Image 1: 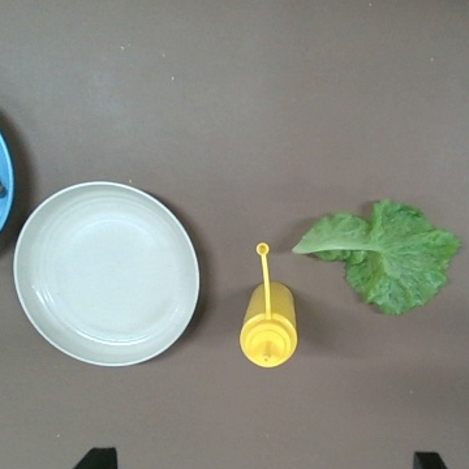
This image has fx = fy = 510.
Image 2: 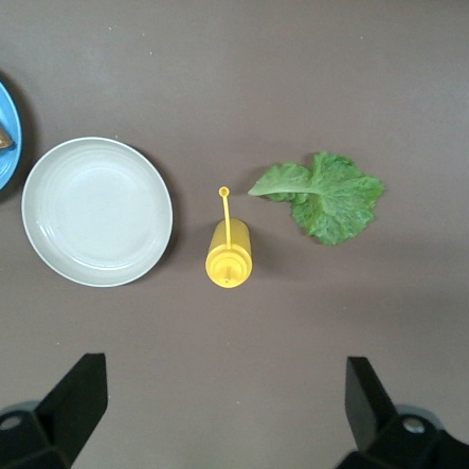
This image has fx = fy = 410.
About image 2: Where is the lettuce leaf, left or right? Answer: right
